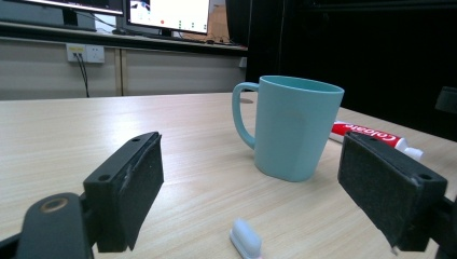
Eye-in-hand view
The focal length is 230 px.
1. To push the teal cup at 299,101 off the nearer of the photo's left and right edges, which side of it do I poke, left or right?
left
2. In a vertically flipped version of this photo, is the wall socket at 91,52 on the right or left?
left
3. With the camera held level facing north, which way from centre lies the wall socket at 91,52, west or east?
west
4. Moving the wall socket at 91,52 and the teal cup at 299,101 only sideways so that one eclipses the other as seen from the camera, which does the eclipsing, the wall socket at 91,52 or the teal cup at 299,101?
the teal cup
5. Switching sharp focus from the wall socket at 91,52 to the teal cup at 299,101, should the focus distance move nearer or farther?
nearer
